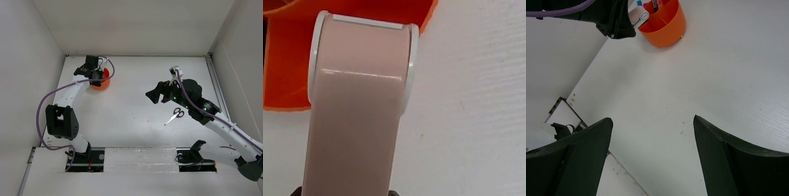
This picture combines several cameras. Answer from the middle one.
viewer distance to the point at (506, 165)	27.9 centimeters
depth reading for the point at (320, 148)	9.6 centimeters
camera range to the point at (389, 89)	9.5 centimeters
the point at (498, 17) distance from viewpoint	26.6 centimeters
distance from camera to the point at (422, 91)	27.7 centimeters
